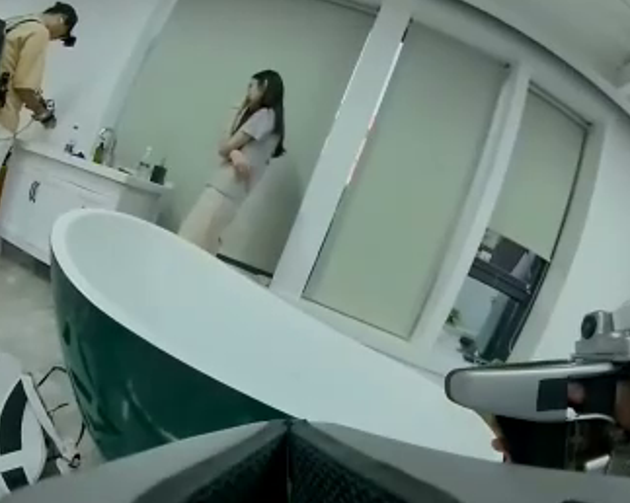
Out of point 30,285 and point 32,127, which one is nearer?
point 30,285

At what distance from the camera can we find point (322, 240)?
1840mm

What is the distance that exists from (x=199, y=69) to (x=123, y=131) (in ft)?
2.395

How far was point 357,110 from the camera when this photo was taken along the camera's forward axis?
1.800 m

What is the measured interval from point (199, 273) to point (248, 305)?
0.658 ft

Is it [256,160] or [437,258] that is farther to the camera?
[437,258]

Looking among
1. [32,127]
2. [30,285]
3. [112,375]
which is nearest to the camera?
[112,375]

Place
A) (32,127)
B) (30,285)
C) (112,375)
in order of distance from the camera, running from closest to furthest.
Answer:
(112,375)
(30,285)
(32,127)

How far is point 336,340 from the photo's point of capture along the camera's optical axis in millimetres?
999

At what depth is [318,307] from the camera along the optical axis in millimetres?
1868

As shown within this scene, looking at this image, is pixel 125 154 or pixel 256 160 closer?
pixel 256 160

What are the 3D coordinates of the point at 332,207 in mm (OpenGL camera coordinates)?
(110, 273, -1825)

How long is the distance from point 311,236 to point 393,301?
2.277 feet

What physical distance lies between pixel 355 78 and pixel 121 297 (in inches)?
72.18

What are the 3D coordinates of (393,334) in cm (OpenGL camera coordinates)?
(53.0, -55.0, -190.9)

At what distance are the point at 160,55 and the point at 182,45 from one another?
7.22 inches

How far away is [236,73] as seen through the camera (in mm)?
1891

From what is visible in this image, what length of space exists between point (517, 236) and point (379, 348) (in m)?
1.294

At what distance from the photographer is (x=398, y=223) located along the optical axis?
6.244ft

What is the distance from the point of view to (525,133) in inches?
75.44

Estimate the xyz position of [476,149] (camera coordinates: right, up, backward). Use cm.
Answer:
(111.1, 71.0, -187.9)

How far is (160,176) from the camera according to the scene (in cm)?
166.9

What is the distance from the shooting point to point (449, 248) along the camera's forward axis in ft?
6.162
